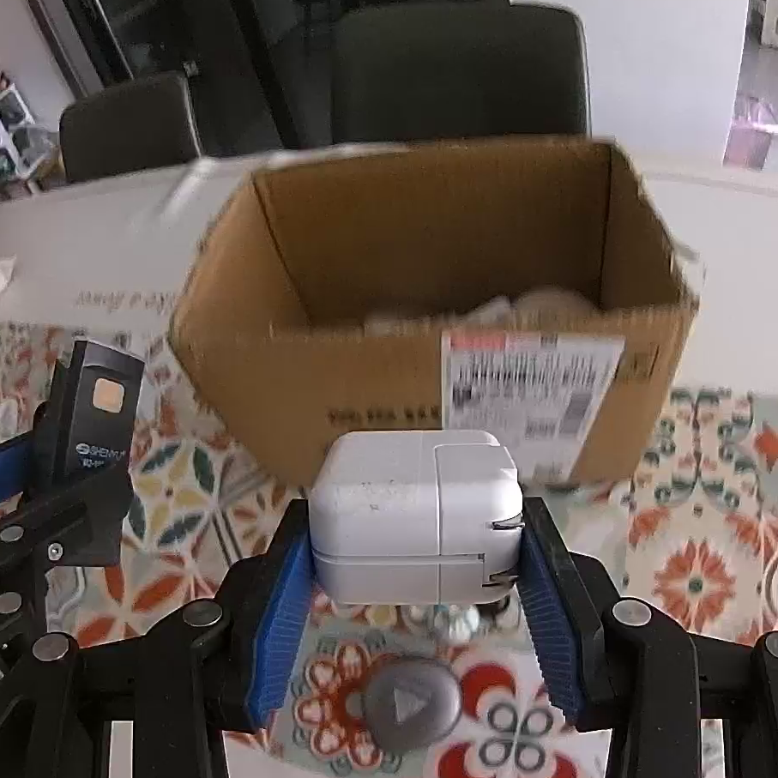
To centre the patterned cloth at [762, 514] in the photo, should the camera be panned left or right?
(1) right
(2) left
Answer: 1
To find the patterned cloth at [762, 514] in a copy of this photo rotated 180 degrees, should you look on the left or right?
(1) left
(2) right
Answer: 1
